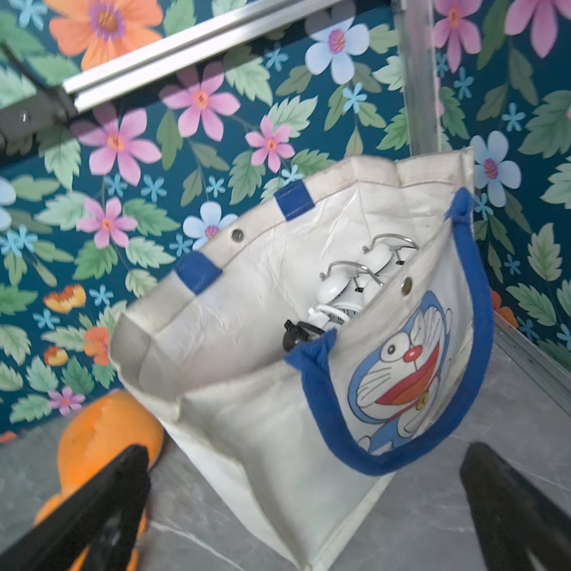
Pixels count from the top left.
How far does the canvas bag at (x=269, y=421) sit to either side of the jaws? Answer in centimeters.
Something like 1.9 centimeters left.
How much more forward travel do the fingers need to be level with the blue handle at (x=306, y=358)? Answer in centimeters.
About 7.2 centimeters.
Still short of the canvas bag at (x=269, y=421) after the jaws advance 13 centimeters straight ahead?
No
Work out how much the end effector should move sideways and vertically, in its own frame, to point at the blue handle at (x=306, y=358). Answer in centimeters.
Move 0.4 centimeters right and 2.4 centimeters down.
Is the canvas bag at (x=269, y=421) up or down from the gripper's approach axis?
Shift down.
